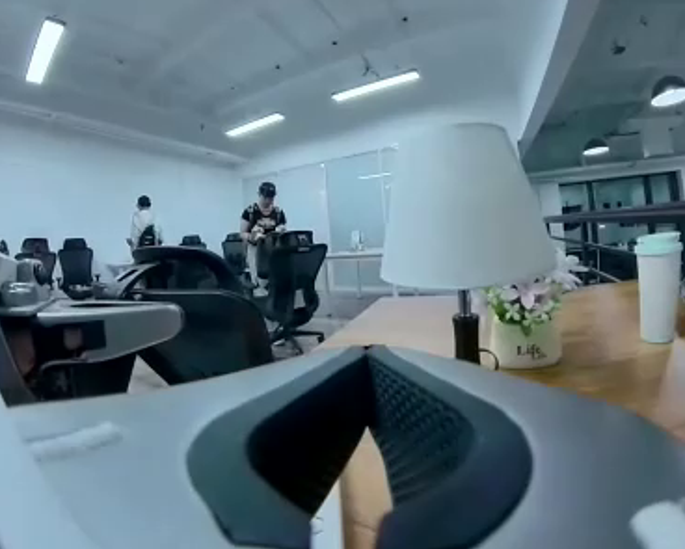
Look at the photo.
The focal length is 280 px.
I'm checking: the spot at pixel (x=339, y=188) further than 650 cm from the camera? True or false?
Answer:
false
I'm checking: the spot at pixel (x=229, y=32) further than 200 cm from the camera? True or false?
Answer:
true
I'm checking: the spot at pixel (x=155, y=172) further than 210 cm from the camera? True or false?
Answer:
true
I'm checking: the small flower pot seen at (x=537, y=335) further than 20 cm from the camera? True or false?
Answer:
true
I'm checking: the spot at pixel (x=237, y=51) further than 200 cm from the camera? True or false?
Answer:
true
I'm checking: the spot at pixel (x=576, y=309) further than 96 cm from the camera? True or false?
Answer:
false
